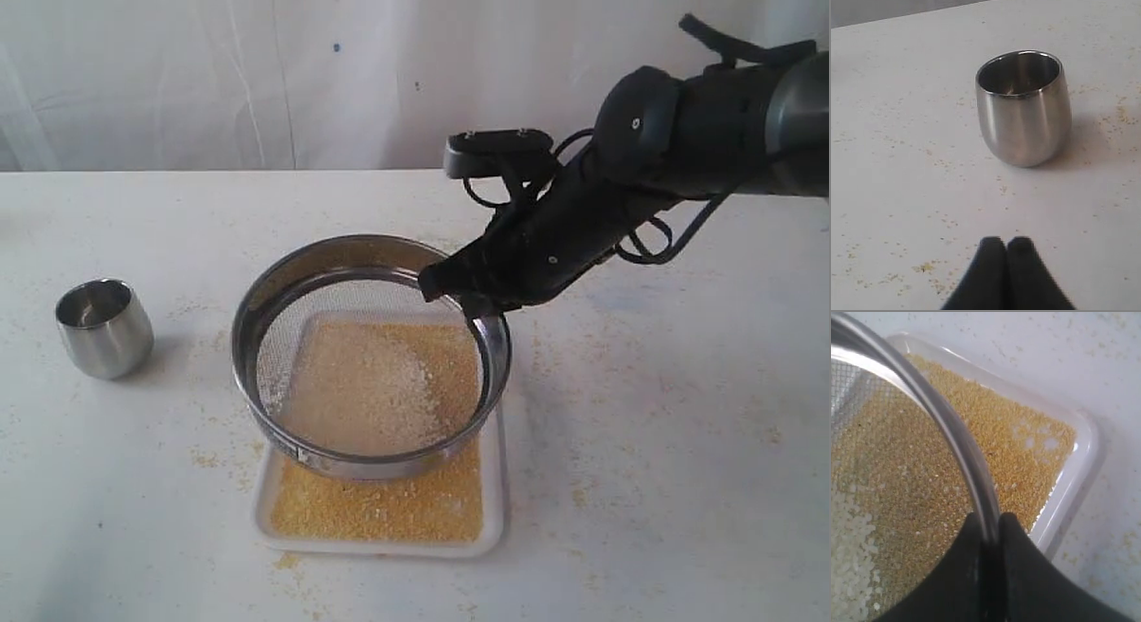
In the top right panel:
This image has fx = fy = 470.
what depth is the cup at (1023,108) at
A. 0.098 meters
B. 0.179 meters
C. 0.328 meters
C
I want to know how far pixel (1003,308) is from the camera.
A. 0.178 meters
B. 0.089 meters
B
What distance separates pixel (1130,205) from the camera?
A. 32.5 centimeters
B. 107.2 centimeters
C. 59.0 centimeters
A
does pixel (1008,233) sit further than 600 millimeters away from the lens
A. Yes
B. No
B
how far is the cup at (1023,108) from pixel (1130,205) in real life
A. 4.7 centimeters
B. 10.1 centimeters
B
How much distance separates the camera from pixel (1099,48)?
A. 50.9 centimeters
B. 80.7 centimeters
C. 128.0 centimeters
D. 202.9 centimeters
A
